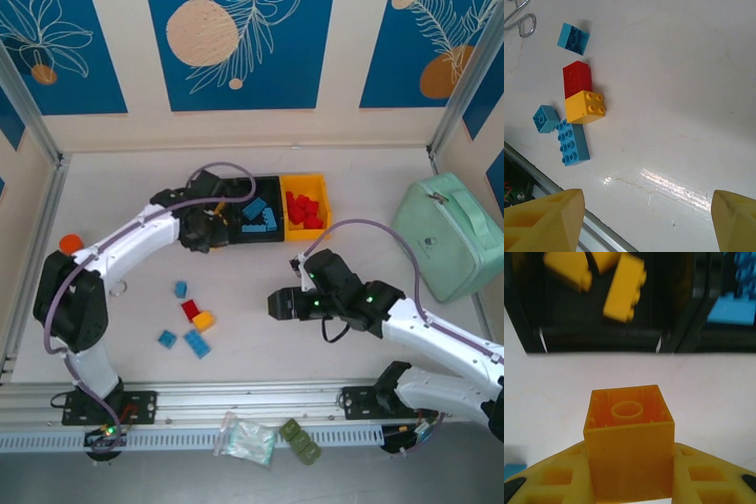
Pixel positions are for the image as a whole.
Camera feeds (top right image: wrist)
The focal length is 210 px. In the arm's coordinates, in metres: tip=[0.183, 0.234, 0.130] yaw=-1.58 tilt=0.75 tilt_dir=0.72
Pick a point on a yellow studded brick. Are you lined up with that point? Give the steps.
Yellow studded brick: at (586, 106)
Spot straight below the gripper: (714, 168)
Offset right in the image ≈ -0.143 m
Offset up in the image ≈ 0.067 m
Image right, in the arm's axes = (cos(yaw), sin(yaw)) = (cos(-1.58), sin(-1.58)) = (-0.009, -1.000)
Image up, in the arm's axes = (-sin(yaw), cos(yaw)) = (1.000, -0.009)
Move = offset right × image right + offset up × image up = -0.143 × (-0.009, -1.000) + 0.067 × (1.000, -0.009) = (0.068, 0.142) m
New position = tip + move = (0.183, 0.234) + (0.068, 0.142) = (0.251, 0.376) m
Length of the move = √(0.068² + 0.142²) = 0.157 m
Lined up (within 0.02 m)? 0.157 ≥ 0.02, so no
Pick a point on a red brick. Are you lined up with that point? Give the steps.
Red brick: at (577, 78)
Spot straight below the gripper: (714, 168)
Offset right in the image ≈ -0.170 m
Offset up in the image ≈ 0.106 m
Image right, in the arm's axes = (cos(yaw), sin(yaw)) = (cos(-1.58), sin(-1.58)) = (-0.009, -1.000)
Image up, in the arm's axes = (-sin(yaw), cos(yaw)) = (1.000, -0.009)
Move = offset right × image right + offset up × image up = -0.170 × (-0.009, -1.000) + 0.106 × (1.000, -0.009) = (0.108, 0.169) m
New position = tip + move = (0.183, 0.234) + (0.108, 0.169) = (0.291, 0.403) m
Length of the move = √(0.108² + 0.169²) = 0.201 m
Lined up (within 0.02 m)? 0.201 ≥ 0.02, so no
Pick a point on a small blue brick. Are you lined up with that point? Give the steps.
Small blue brick: at (573, 38)
Spot straight below the gripper: (714, 168)
Offset right in the image ≈ -0.183 m
Offset up in the image ≈ 0.166 m
Image right, in the arm's axes = (cos(yaw), sin(yaw)) = (cos(-1.58), sin(-1.58)) = (-0.009, -1.000)
Image up, in the arm's axes = (-sin(yaw), cos(yaw)) = (1.000, -0.009)
Move = offset right × image right + offset up × image up = -0.183 × (-0.009, -1.000) + 0.166 × (1.000, -0.009) = (0.168, 0.182) m
New position = tip + move = (0.183, 0.234) + (0.168, 0.182) = (0.351, 0.416) m
Length of the move = √(0.168² + 0.182²) = 0.248 m
Lined up (within 0.02 m)? 0.248 ≥ 0.02, so no
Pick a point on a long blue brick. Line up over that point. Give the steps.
Long blue brick: at (573, 142)
Spot straight below the gripper: (714, 168)
Offset right in the image ≈ -0.180 m
Offset up in the image ≈ 0.023 m
Image right, in the arm's axes = (cos(yaw), sin(yaw)) = (cos(-1.58), sin(-1.58)) = (-0.009, -1.000)
Image up, in the arm's axes = (-sin(yaw), cos(yaw)) = (1.000, -0.009)
Move = offset right × image right + offset up × image up = -0.180 × (-0.009, -1.000) + 0.023 × (1.000, -0.009) = (0.025, 0.180) m
New position = tip + move = (0.183, 0.234) + (0.025, 0.180) = (0.208, 0.414) m
Length of the move = √(0.025² + 0.180²) = 0.182 m
Lined up to begin with (within 0.02 m)? 0.182 ≥ 0.02, so no
